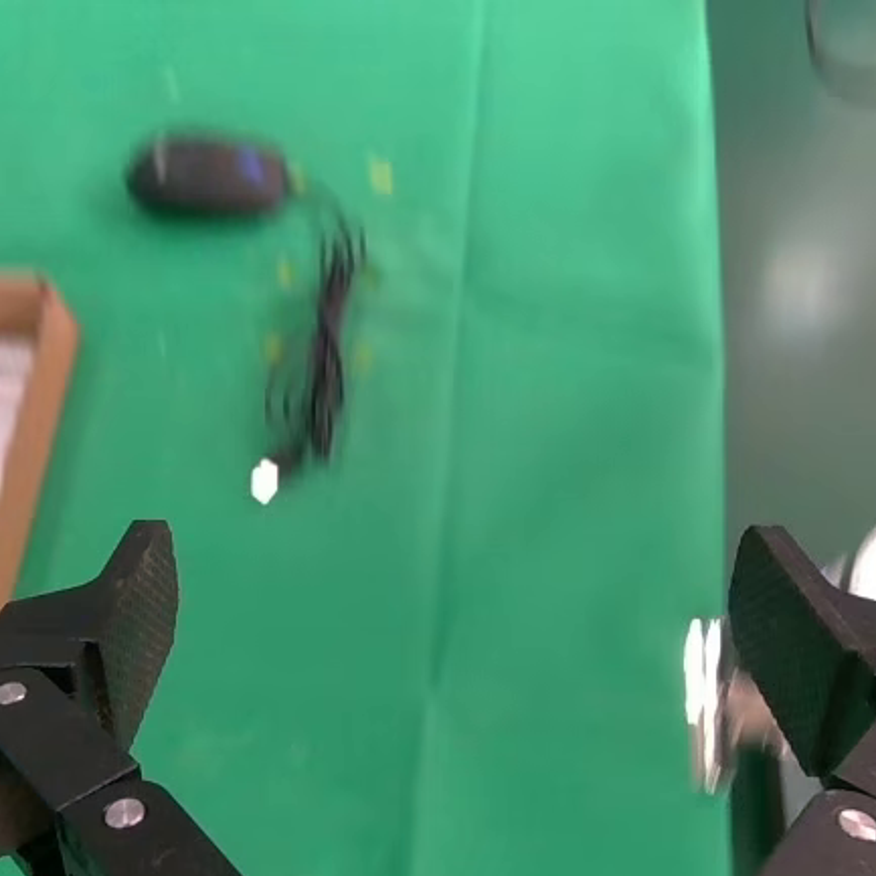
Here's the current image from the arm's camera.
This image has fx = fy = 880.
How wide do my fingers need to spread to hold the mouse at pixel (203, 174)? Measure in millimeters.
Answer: Roughly 55 millimeters.
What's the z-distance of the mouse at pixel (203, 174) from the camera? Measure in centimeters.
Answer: It's roughly 57.9 centimeters from the lens.
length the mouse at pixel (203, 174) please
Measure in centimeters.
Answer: That's around 10.6 centimeters.
